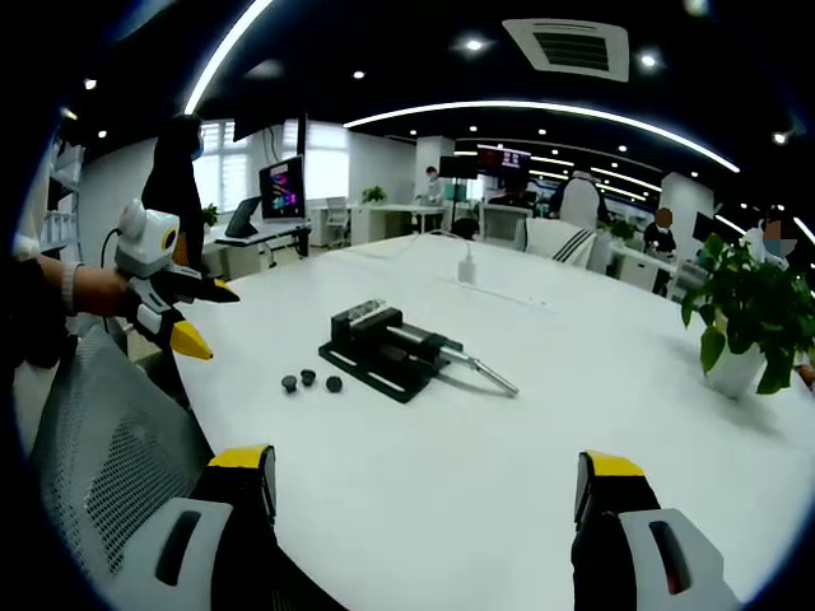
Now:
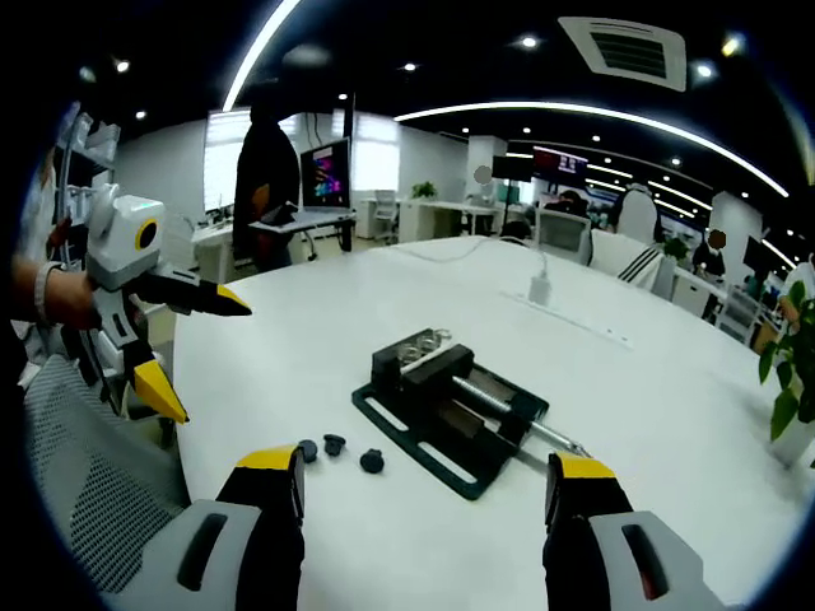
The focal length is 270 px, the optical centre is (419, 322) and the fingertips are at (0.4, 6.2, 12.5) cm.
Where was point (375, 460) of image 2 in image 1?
[336, 382]
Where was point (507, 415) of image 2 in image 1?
[422, 345]
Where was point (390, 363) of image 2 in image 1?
[343, 322]
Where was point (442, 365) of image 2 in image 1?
[379, 320]
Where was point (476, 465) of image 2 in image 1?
[406, 381]
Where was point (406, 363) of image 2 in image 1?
[354, 319]
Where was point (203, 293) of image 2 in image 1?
[204, 285]
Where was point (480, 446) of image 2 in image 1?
[409, 368]
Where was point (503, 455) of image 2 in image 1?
[426, 375]
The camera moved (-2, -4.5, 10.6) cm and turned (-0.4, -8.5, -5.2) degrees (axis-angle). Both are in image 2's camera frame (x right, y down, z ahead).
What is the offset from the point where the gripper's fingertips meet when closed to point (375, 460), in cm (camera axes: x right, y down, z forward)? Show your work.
Match in image 1: (336, 382)
Lens distortion: too large to triangulate
Estimated depth ≈ 17.5 cm
Right of the camera ≈ -3.2 cm
Down from the camera ≈ 9.9 cm
Offset = (right, down, depth) - fingertips = (-3.2, 9.9, 17.5) - (0.4, 6.2, 12.5) = (-3.6, 3.7, 5.0) cm
Between the fingers? no
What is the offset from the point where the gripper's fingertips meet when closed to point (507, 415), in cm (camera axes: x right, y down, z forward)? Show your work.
Match in image 1: (422, 345)
Lens distortion: too large to triangulate
Estimated depth ≈ 18.8 cm
Right of the camera ≈ 6.6 cm
Down from the camera ≈ 7.0 cm
Offset = (right, down, depth) - fingertips = (6.6, 7.0, 18.8) - (0.4, 6.2, 12.5) = (6.2, 0.8, 6.3) cm
Between the fingers? no
